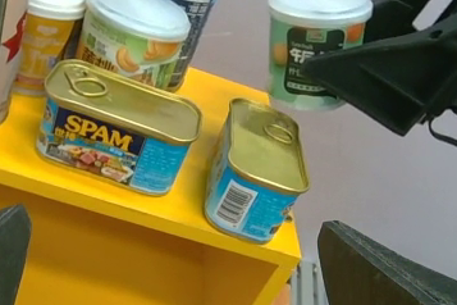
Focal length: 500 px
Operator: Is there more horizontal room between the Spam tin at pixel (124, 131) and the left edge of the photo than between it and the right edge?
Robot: No.
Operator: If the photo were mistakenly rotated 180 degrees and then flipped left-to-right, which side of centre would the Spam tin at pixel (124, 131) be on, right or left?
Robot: Left.
